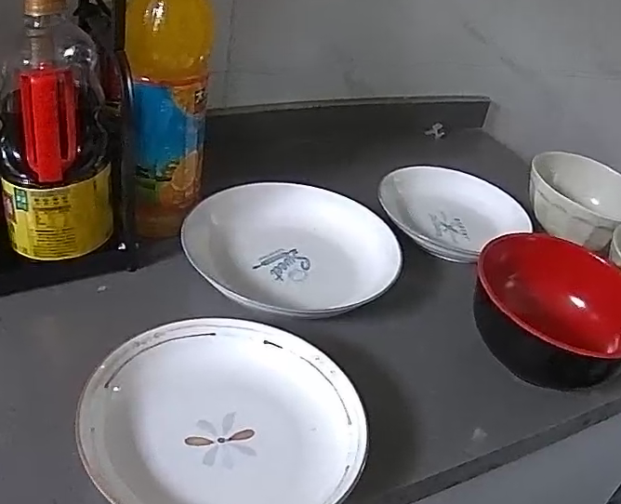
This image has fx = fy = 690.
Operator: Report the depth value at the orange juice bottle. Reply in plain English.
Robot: I'd say 23.7 inches.
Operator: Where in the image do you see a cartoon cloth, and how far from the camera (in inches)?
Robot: This photo doesn't show any cartoon cloth.
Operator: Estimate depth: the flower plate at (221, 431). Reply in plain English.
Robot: 19.7 inches from the camera.
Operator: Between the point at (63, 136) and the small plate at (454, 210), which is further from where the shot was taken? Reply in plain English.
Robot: I'd go with the small plate at (454, 210).
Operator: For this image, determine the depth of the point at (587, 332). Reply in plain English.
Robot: Around 24.9 inches.
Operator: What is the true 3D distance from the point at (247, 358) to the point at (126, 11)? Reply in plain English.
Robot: Looks like 12.7 inches.
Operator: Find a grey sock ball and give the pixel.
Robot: There isn't a grey sock ball in this view.
